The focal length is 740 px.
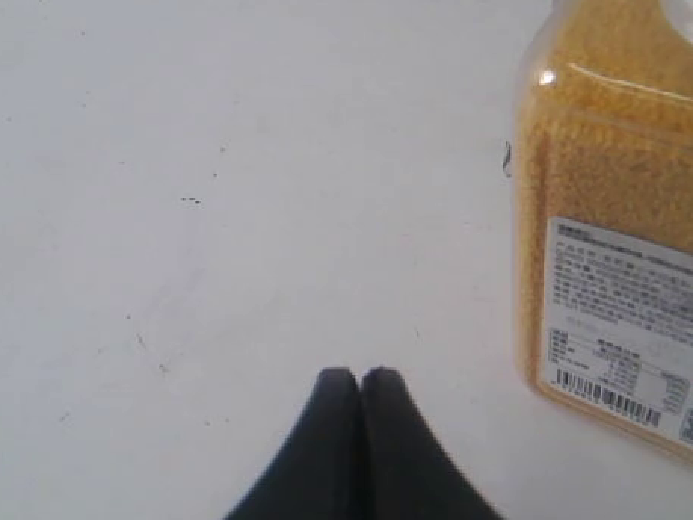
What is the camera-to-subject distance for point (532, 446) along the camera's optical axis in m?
0.228

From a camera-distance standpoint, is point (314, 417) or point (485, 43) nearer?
point (314, 417)

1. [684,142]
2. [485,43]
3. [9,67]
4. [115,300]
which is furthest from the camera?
[9,67]

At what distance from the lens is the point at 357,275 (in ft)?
0.911

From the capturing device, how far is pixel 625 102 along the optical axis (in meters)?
0.131

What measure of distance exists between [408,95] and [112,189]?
0.139 metres

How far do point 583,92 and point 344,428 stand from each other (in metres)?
0.078

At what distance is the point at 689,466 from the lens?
0.215 m

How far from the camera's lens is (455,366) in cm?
24.8

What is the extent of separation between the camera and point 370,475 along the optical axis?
0.088m

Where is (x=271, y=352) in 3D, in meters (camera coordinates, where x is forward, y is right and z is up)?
(0.264, -0.027, -0.033)

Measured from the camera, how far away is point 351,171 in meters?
0.312

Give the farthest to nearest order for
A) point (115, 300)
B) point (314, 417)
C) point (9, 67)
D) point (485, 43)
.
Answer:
point (9, 67)
point (485, 43)
point (115, 300)
point (314, 417)

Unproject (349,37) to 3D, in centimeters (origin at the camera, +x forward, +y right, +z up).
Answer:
(37.1, 0.2, 11.3)

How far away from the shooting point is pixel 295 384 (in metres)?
0.254

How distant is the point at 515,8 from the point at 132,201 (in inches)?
8.10

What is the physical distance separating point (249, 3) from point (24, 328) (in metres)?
0.216

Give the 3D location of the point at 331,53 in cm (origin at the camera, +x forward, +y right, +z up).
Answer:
(36.5, -0.8, 10.2)

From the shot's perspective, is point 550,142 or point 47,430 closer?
point 550,142

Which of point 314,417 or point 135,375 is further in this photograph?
point 135,375

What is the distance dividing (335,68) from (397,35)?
0.120 ft

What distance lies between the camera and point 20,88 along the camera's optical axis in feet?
1.283

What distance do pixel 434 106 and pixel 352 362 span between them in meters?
0.131
